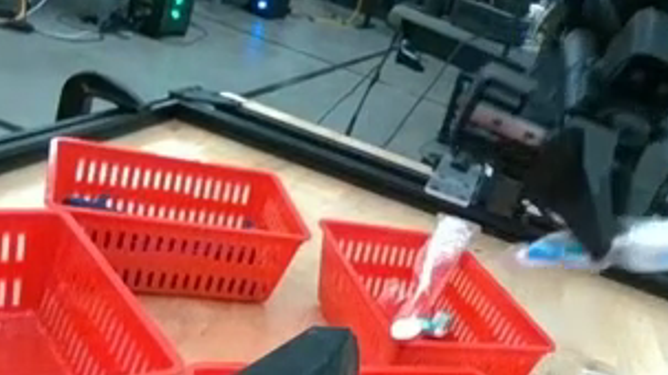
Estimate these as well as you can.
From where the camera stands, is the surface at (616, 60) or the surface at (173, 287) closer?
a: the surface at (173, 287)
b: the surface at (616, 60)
b: the surface at (616, 60)
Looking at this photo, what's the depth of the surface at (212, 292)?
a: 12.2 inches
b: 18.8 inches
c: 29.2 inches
b: 18.8 inches
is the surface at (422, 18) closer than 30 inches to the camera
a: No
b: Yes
a: No
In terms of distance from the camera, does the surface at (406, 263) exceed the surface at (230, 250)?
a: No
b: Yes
b: Yes
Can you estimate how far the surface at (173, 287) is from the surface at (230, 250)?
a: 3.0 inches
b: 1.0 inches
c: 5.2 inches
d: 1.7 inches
d: 1.7 inches
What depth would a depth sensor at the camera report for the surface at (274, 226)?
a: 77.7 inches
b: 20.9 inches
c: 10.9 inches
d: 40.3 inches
b: 20.9 inches
